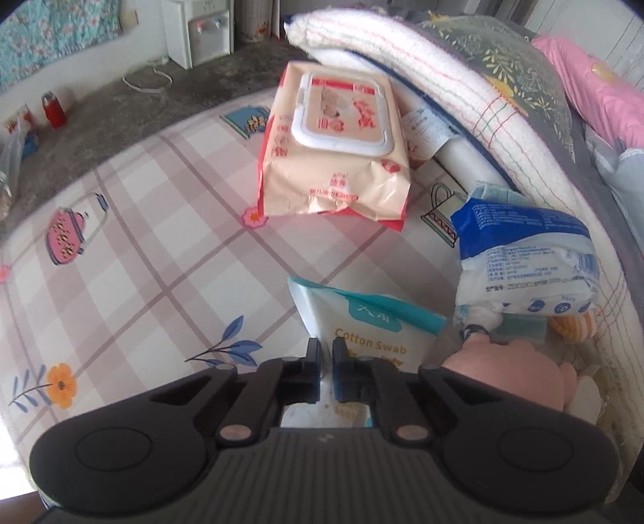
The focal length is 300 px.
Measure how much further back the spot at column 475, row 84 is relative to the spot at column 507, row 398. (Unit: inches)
Roughly 6.4 inches
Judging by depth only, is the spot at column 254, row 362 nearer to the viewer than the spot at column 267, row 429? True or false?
False
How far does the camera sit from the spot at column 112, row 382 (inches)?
Roughly 6.5 inches
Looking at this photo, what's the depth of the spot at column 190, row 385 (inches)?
Roughly 3.2 inches
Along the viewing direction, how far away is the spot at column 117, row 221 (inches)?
Roughly 8.3 inches
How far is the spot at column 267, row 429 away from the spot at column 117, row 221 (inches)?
Roughly 9.2 inches
